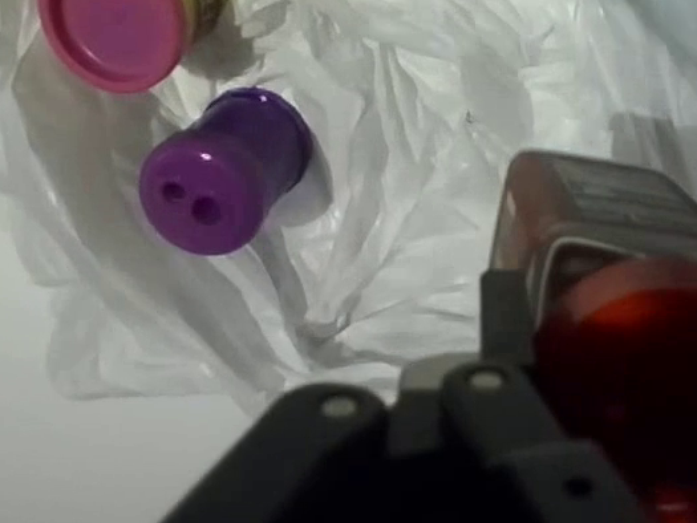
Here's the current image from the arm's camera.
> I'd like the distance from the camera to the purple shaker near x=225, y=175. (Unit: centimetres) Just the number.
33.4
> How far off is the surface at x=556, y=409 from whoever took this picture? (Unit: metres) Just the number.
0.145
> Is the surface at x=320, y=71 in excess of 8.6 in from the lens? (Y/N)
Y
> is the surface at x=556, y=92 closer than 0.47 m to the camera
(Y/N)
Y
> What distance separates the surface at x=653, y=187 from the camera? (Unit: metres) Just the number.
0.203
